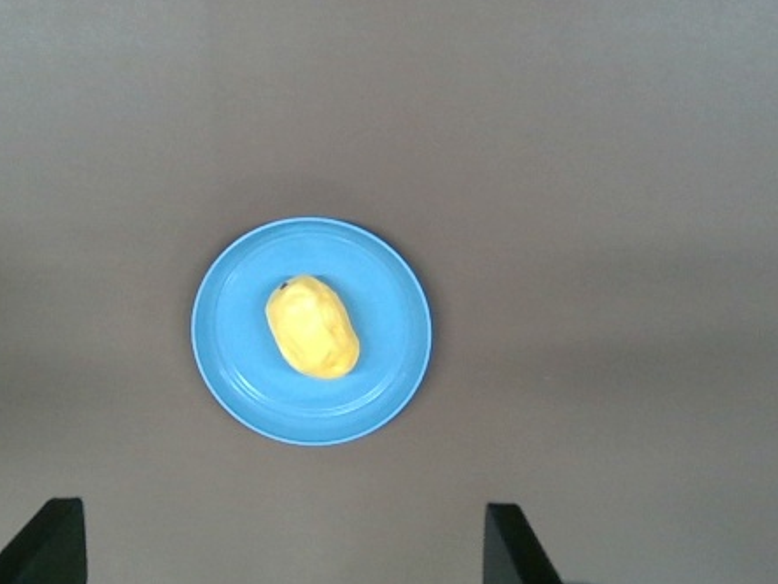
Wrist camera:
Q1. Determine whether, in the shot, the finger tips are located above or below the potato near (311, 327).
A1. below

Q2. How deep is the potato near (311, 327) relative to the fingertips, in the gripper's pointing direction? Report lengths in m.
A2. 0.362 meters

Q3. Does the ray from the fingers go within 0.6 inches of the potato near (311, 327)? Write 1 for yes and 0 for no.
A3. 0

